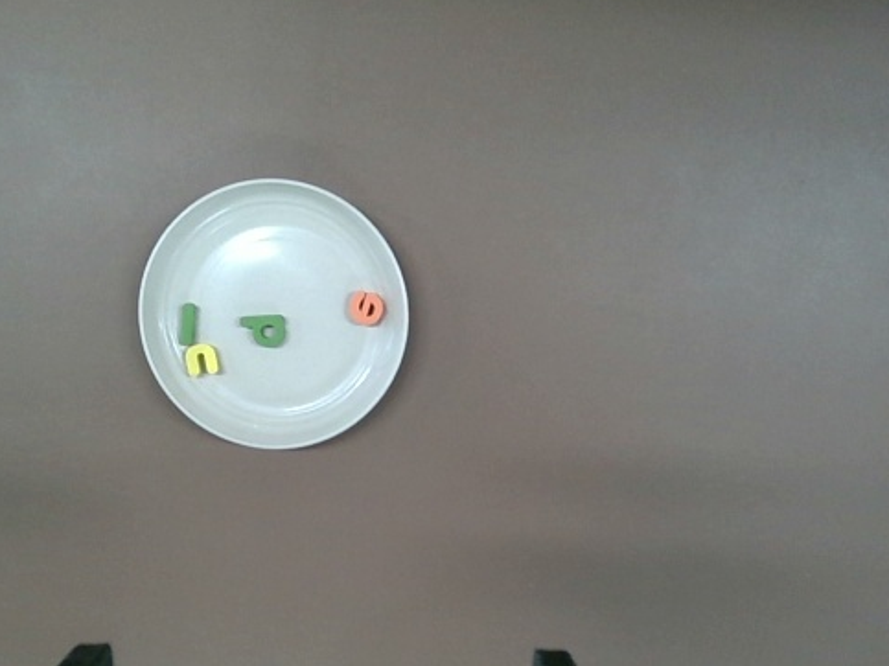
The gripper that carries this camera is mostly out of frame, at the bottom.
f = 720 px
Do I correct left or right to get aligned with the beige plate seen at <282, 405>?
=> left
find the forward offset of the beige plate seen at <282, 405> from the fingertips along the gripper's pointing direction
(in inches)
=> 15.6 inches
